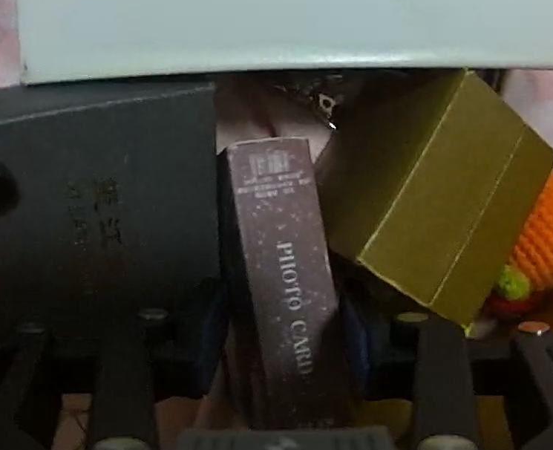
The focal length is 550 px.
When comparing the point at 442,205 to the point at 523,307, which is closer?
the point at 442,205

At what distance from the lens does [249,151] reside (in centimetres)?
14.4

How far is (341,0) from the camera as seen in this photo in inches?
5.04

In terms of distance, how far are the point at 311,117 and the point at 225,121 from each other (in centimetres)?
2.9

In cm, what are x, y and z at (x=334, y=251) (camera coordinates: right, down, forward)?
(1.5, 0.7, 14.5)

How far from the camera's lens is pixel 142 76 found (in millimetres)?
139

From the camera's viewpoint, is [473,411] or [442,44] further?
[442,44]

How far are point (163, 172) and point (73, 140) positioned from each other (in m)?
0.025

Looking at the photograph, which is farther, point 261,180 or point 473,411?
point 261,180

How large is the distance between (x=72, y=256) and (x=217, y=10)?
0.074 metres

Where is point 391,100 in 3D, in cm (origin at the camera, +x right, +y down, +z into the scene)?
(3.3, -3.6, 15.7)

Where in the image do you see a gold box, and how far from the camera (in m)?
[436,201], 0.138 m

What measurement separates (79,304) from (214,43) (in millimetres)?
79

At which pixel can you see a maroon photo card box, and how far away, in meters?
[283, 275], 0.144 meters

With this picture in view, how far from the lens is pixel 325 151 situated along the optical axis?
0.180 meters

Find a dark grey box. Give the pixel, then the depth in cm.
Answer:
[94, 194], 13.6 cm

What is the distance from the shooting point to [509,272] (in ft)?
0.524

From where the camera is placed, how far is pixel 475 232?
0.468 feet

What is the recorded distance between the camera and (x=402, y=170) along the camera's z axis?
13.7cm

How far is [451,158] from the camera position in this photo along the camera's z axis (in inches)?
5.42
